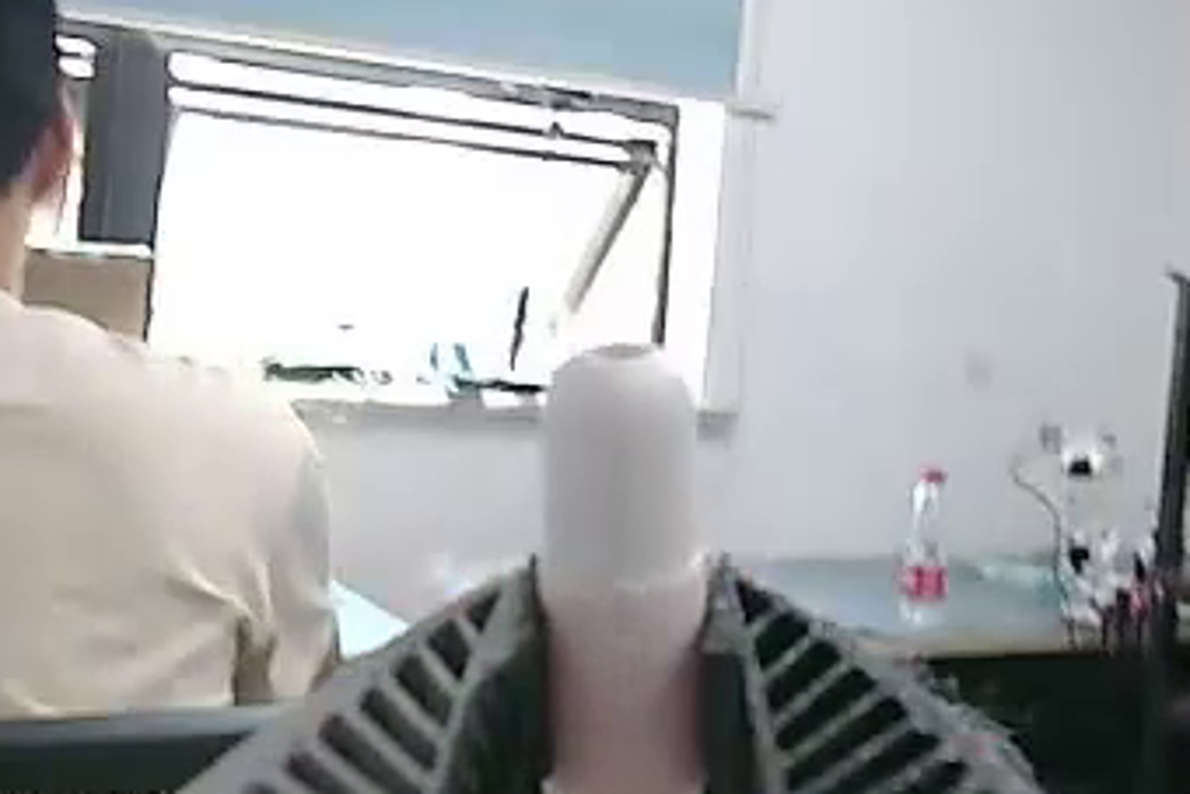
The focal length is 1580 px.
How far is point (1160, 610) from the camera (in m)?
2.13
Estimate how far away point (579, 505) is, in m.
0.13
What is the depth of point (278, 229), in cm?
237.3
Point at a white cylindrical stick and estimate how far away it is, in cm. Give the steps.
Position in the image: (617, 498)
Opposite edges: (554, 736), (694, 736)
Size in pixels = 694 - 554 = 140 px
Actual size ~ 1.1 cm
Distance from the camera = focal length * actual size / size in pixels = 1580 * 1.1 / 140 = 12.4 cm
